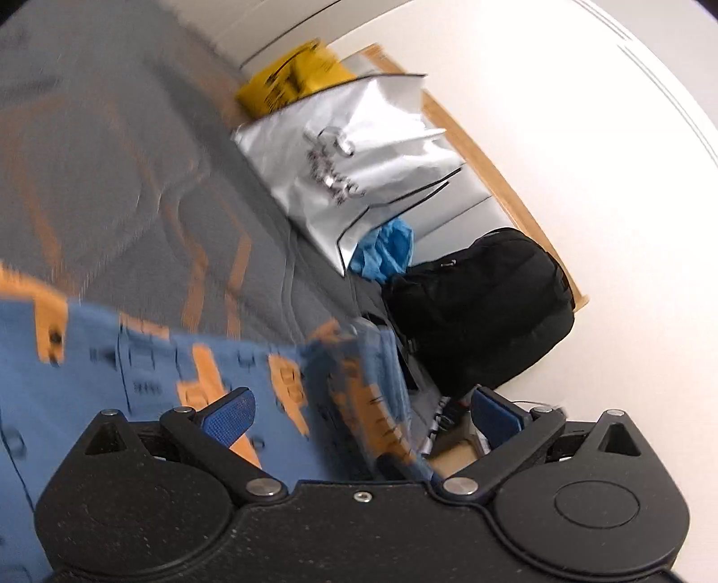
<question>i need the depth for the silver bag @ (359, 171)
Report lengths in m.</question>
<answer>Roughly 0.512 m.</answer>
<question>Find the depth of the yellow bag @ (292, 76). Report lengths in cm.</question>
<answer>I'd say 57.9 cm.</answer>
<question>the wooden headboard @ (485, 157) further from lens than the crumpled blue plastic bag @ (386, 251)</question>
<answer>yes</answer>
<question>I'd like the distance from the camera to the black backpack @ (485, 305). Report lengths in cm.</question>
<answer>Depth: 66.3 cm.</answer>
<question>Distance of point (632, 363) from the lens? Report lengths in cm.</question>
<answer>103.1 cm, roughly.</answer>
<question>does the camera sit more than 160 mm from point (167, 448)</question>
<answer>no</answer>
